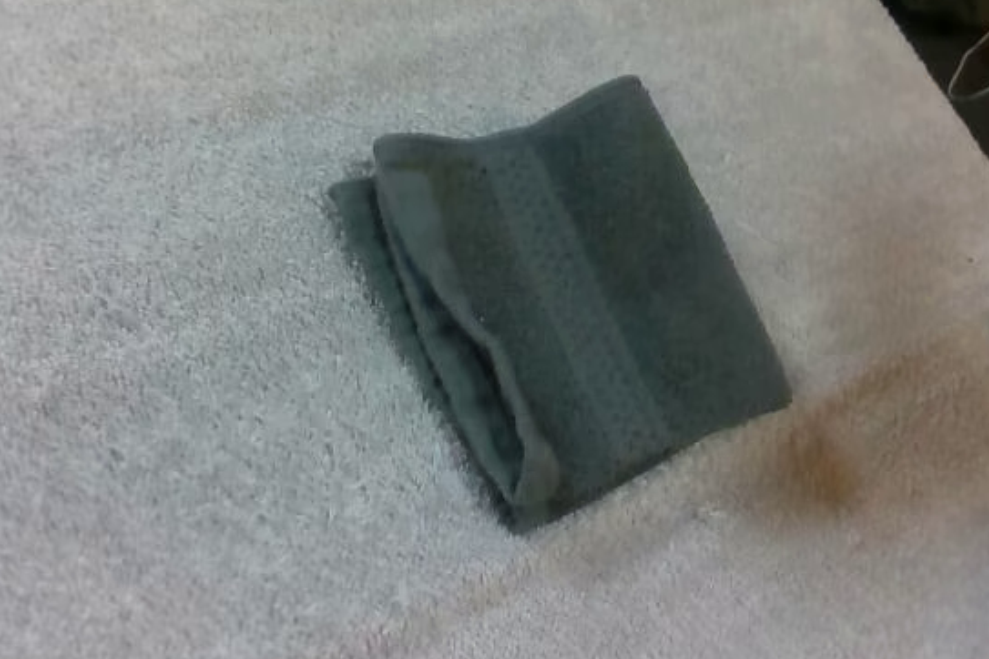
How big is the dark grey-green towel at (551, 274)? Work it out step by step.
Real size ≈ 15.5 cm
Edges: (485, 138), (646, 468)
Size in the image = √((646 - 485)² + (468 - 138)²) = 367 px
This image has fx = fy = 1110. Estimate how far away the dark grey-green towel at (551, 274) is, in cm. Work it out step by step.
Depth = focal length × real size / size in the image = 1110 × 15.5 / 367 = 46.9 cm
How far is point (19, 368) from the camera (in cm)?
34.3
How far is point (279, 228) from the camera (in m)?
0.409
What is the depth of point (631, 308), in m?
0.471
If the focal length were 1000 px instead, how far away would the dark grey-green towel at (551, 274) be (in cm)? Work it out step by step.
Depth = focal length × real size / size in the image = 1000 × 15.5 / 367 = 42.2 cm
